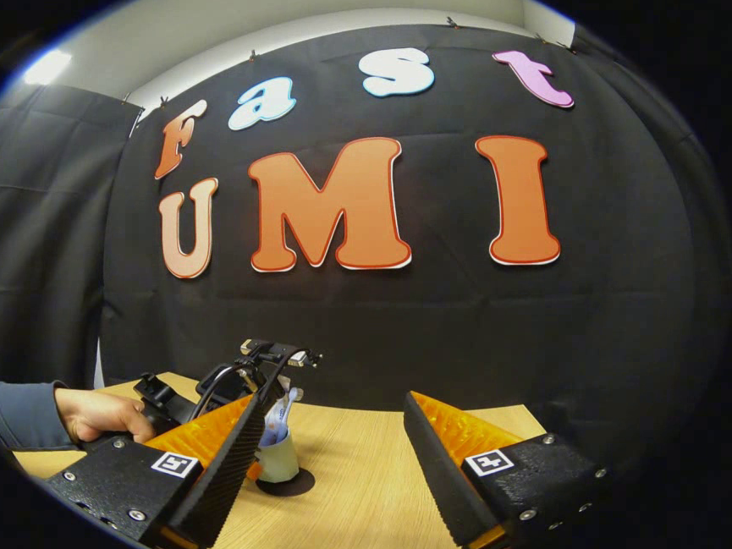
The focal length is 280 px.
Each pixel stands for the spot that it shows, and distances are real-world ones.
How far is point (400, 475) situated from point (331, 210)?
56.9cm

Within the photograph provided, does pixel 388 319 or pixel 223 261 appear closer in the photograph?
pixel 388 319

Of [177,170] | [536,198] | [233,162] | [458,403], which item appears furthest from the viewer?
[177,170]

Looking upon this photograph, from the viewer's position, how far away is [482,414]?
49.1 centimetres

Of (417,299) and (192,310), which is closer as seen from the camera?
(417,299)

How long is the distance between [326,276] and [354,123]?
1.299ft

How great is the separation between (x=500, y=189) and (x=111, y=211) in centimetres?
131.0

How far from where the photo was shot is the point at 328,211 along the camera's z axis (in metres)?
0.533

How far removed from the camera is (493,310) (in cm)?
48.6

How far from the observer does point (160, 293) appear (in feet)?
2.282

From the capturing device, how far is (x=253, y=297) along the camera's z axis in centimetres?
60.7

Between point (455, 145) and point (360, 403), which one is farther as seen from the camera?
point (360, 403)

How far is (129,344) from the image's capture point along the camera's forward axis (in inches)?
26.77

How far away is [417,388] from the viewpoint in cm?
54.2

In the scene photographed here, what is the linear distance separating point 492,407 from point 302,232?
623 mm

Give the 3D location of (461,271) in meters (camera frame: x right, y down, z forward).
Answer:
(0.181, -0.006, 0.492)

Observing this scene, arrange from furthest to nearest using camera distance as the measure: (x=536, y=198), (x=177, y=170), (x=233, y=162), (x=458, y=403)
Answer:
1. (x=177, y=170)
2. (x=233, y=162)
3. (x=458, y=403)
4. (x=536, y=198)

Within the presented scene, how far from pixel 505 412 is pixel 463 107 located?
0.767 meters

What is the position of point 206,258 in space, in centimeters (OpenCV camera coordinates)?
(-42.5, -5.2, 63.5)

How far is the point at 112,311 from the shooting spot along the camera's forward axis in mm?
681

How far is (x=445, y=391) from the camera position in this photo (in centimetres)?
52.8

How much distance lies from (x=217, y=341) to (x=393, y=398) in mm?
495

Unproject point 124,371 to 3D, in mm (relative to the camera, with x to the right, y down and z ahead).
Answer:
(-916, 428, 667)
